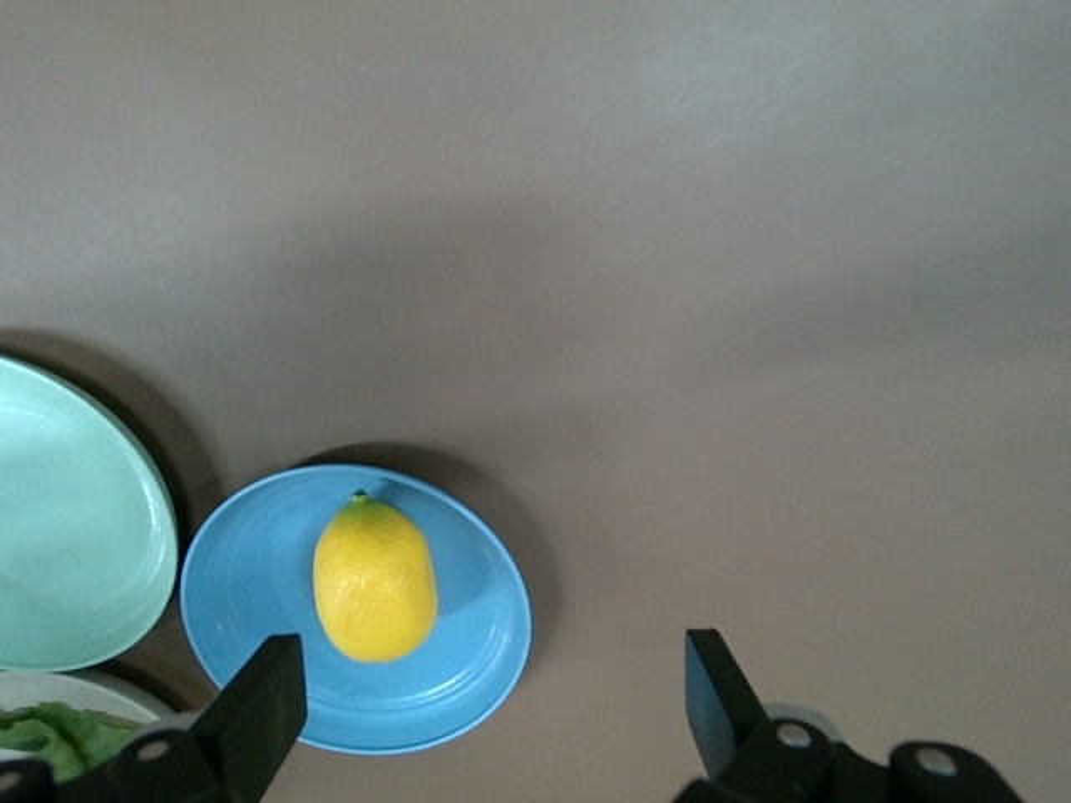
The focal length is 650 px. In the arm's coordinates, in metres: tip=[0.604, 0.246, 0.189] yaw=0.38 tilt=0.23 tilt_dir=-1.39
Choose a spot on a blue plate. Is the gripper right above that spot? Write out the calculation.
Blue plate: at (246, 572)
Spot straight below the gripper: (531, 394)
Offset right in the picture ≈ -0.164 m
Offset up in the picture ≈ -0.103 m
Picture right, in the arm's axes = (cos(yaw), sin(yaw)) = (cos(0.38), sin(0.38)) = (0.929, 0.371)
Picture up, in the arm's axes = (-sin(yaw), cos(yaw)) = (-0.371, 0.929)
Move = offset right × picture right + offset up × picture up = -0.164 × (0.929, 0.371) + (-0.103) × (-0.371, 0.929) = (-0.114, -0.157) m
New position = tip + move = (0.604, 0.246) + (-0.114, -0.157) = (0.490, 0.089) m
Distance to move = √((-0.114)² + (-0.157)²) = 0.194 m
Lined up (within 0.02 m)? 0.194 ≥ 0.02, so no
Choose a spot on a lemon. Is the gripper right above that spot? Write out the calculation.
Lemon: at (374, 572)
Spot straight below the gripper: (531, 394)
Offset right in the picture ≈ -0.075 m
Offset up in the picture ≈ -0.072 m
Picture right, in the arm's axes = (cos(yaw), sin(yaw)) = (cos(0.38), sin(0.38)) = (0.929, 0.371)
Picture up, in the arm's axes = (-sin(yaw), cos(yaw)) = (-0.371, 0.929)
Move = offset right × picture right + offset up × picture up = -0.075 × (0.929, 0.371) + (-0.072) × (-0.371, 0.929) = (-0.043, -0.095) m
New position = tip + move = (0.604, 0.246) + (-0.043, -0.095) = (0.561, 0.151) m
Distance to move = √((-0.043)² + (-0.095)²) = 0.104 m
Lined up (within 0.02 m)? 0.104 ≥ 0.02, so no
